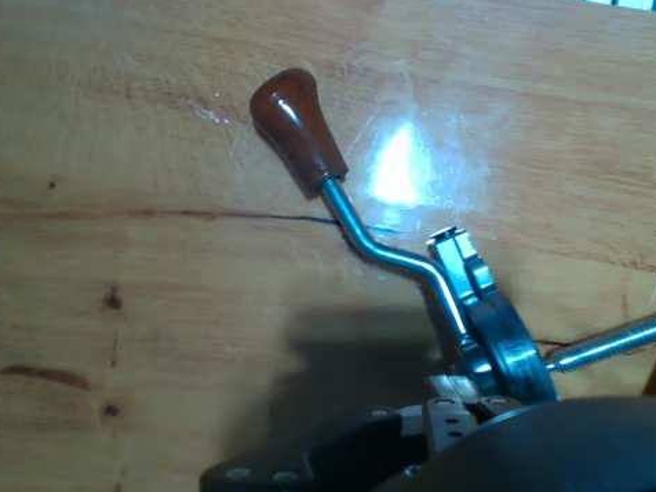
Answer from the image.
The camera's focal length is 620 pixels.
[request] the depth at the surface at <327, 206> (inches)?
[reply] 16.5 in.
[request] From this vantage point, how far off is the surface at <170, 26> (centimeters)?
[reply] 42.7 cm.
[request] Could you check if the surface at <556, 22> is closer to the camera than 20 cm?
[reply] No.
